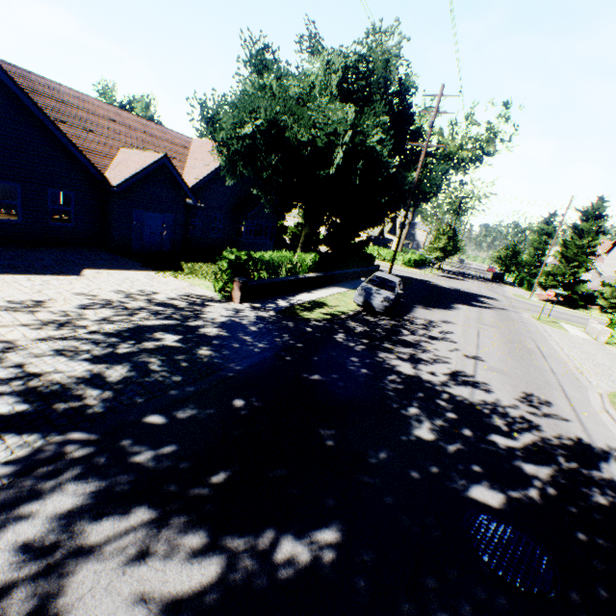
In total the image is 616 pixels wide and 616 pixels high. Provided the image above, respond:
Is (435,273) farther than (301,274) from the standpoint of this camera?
Yes

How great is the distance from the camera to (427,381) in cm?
876

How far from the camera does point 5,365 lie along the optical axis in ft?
18.4

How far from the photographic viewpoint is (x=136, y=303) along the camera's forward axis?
387 inches

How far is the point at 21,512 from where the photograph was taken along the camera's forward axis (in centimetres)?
336

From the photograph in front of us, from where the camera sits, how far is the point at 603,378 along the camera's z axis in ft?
40.7

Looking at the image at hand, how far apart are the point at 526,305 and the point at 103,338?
3524cm

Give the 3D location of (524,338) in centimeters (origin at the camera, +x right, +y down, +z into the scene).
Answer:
(1156, 162, 1648)

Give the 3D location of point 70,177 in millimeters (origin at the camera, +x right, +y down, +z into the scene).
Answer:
(-11127, -6117, 14445)

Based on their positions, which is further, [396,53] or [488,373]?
[396,53]

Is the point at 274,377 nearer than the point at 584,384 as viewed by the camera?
Yes

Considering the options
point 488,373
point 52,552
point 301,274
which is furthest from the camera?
point 301,274

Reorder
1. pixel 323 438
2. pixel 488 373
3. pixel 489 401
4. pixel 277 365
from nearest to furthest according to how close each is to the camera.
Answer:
pixel 323 438 → pixel 277 365 → pixel 489 401 → pixel 488 373

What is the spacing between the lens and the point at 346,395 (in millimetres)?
7125

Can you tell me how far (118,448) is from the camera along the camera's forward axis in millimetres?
4414

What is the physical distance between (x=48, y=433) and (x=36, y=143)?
14.6 m

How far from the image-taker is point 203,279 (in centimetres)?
1440

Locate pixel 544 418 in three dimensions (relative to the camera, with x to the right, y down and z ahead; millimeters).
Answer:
(6239, 2910, 8133)

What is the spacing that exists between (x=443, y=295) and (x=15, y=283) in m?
25.4

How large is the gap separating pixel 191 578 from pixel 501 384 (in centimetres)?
986

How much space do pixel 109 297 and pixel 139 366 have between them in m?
4.72

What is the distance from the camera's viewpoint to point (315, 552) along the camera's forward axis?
360 centimetres

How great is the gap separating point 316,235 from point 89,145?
683 inches
